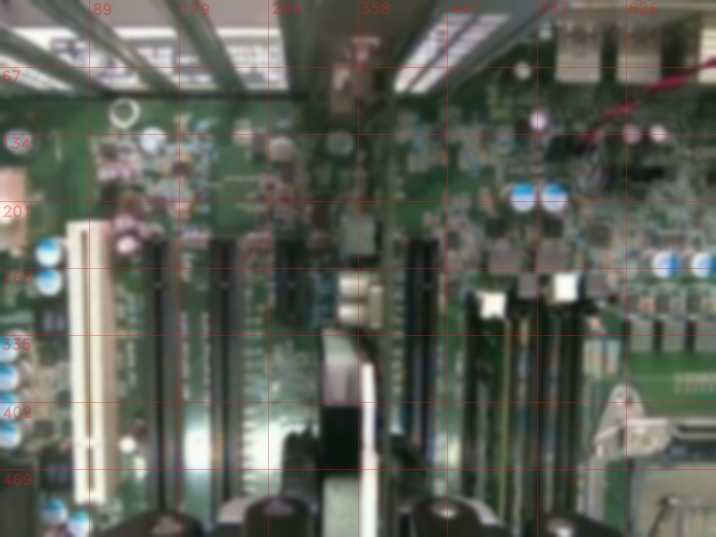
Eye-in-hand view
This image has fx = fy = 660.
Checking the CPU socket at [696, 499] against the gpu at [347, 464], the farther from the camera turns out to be the CPU socket.
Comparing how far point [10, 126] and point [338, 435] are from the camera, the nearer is point [338, 435].
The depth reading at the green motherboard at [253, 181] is 20.5 centimeters.
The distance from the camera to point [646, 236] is 21.6 centimeters.
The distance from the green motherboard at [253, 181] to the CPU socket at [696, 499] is 17.9 centimeters.
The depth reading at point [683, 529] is 22.5 centimeters.
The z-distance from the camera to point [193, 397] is 20.9 centimeters.
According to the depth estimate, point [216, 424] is 21.0 centimeters from the camera.
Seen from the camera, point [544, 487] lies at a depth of 22.0 centimeters.
